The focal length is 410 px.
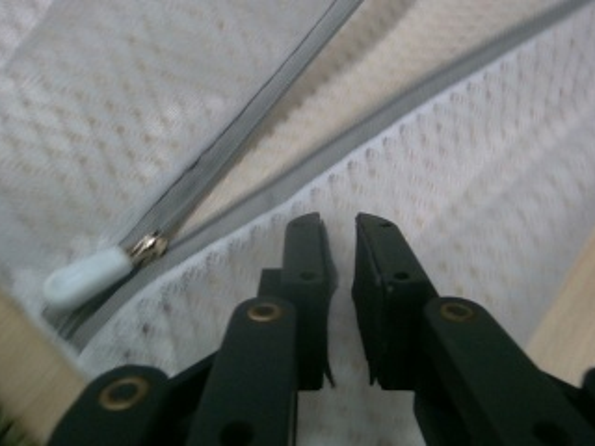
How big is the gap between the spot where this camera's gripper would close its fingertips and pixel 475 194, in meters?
0.044

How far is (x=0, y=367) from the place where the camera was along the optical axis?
0.328 ft

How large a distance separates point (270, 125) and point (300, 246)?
0.180ft

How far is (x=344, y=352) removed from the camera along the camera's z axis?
9.6 cm

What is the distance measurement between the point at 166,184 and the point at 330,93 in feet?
0.209

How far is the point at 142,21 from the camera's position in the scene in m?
0.137

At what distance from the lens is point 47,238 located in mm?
115

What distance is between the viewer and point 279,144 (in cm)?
12.8

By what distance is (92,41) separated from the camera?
133 mm

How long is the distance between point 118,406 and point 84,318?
0.064m

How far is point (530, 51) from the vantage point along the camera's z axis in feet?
0.488

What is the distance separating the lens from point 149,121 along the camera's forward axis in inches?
5.11

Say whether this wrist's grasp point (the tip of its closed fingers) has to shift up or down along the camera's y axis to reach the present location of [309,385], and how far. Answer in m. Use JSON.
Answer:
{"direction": "down", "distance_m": 0.024}

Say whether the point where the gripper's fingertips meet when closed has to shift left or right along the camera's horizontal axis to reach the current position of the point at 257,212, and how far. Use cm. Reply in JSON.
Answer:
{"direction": "left", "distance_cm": 2.1}

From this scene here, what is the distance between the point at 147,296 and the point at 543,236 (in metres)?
0.117

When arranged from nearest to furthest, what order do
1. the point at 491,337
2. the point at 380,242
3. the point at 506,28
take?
the point at 491,337 < the point at 380,242 < the point at 506,28

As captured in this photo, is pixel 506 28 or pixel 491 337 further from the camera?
pixel 506 28

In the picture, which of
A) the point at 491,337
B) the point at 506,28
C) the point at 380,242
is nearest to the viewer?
the point at 491,337

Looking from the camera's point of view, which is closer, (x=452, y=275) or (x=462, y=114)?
(x=452, y=275)

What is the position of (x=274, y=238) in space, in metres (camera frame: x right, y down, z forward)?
(-0.006, 0.004, 0.109)

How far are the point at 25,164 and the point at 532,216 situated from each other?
6.13 inches

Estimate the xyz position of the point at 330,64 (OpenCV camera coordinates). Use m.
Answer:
(0.011, -0.055, 0.139)

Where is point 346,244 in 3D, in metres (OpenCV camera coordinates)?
(0.013, 0.006, 0.109)

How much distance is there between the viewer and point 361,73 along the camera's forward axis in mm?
139

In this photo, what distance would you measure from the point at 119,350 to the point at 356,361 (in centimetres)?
5.4

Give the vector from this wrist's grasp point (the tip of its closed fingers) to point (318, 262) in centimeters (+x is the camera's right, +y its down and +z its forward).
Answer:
(-0.6, 0.1, -3.1)

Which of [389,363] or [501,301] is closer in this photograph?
[389,363]
